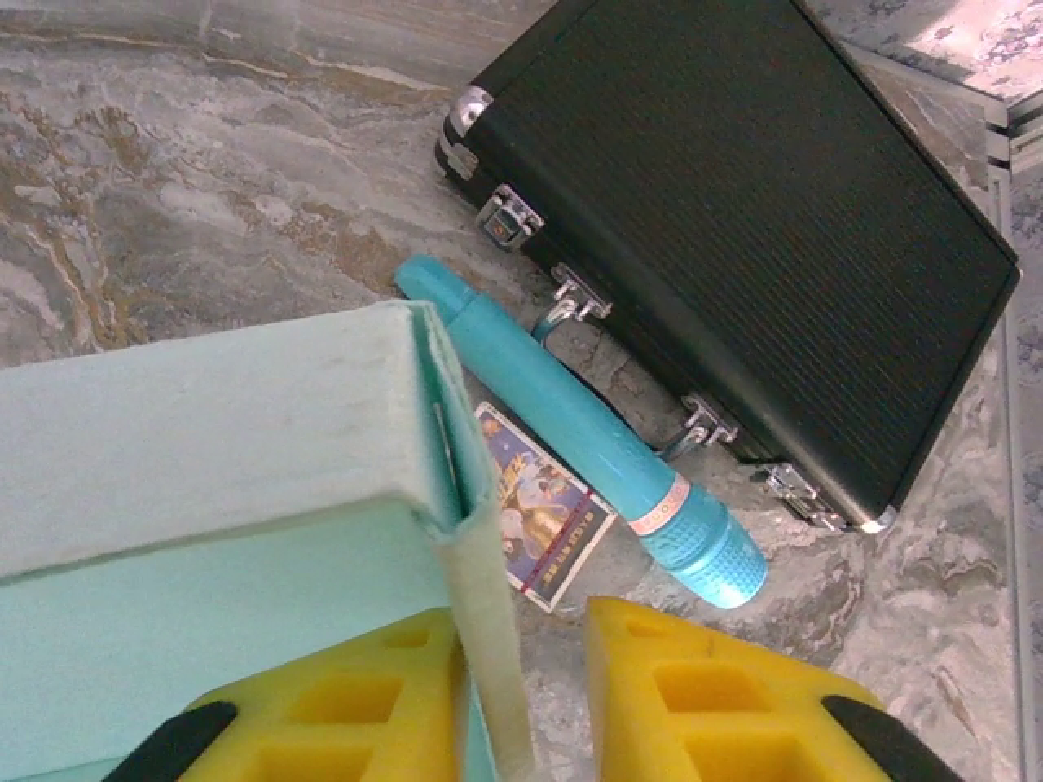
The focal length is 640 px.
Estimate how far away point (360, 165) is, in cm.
31.6
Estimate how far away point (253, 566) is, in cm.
10.8
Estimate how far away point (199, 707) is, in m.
0.06
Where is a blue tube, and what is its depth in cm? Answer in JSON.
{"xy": [682, 525], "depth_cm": 30.5}
